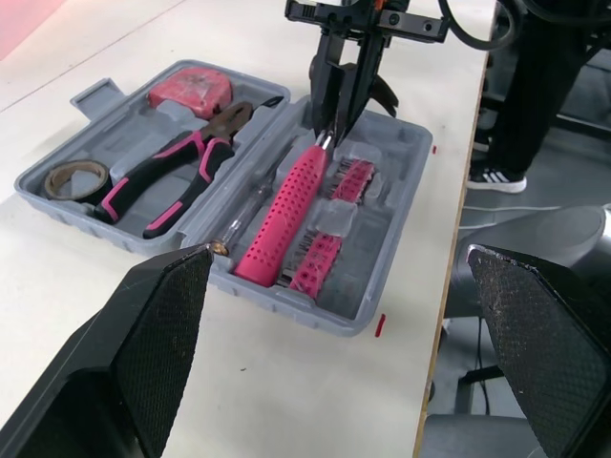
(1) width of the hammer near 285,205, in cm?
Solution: Probably around 2.3 cm.
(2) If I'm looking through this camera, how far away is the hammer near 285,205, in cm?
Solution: Somewhere near 24.4 cm.
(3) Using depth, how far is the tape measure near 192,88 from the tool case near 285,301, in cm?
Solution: It's about 21.8 cm.
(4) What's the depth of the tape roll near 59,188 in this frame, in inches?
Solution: It's 10.0 in away.
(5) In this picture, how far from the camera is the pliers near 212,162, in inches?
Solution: Depth: 10.8 in.
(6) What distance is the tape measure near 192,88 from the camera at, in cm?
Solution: 32.4 cm.
